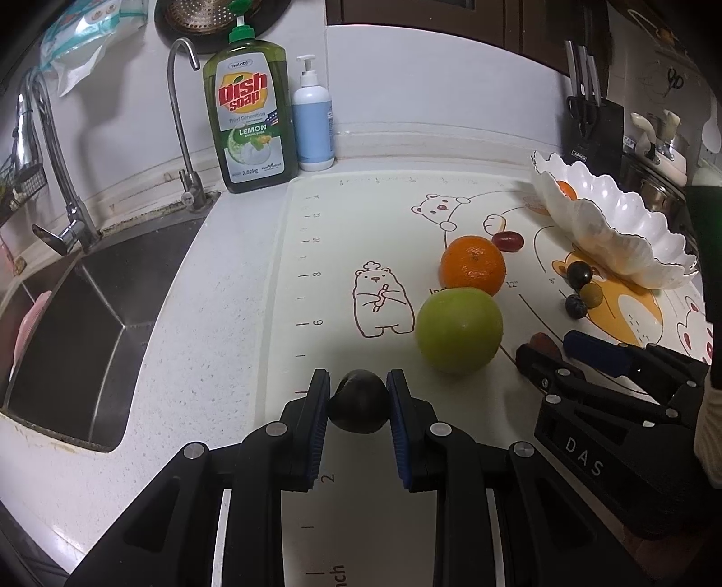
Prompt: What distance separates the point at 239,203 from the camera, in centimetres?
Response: about 32.8 cm

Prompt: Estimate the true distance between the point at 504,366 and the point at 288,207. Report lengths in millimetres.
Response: about 276 mm

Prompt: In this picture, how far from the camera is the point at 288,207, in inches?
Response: about 12.0 in

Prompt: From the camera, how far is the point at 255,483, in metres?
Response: about 0.053 m

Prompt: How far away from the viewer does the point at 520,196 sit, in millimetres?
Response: about 338 mm

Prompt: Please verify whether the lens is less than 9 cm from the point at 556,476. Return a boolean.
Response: true

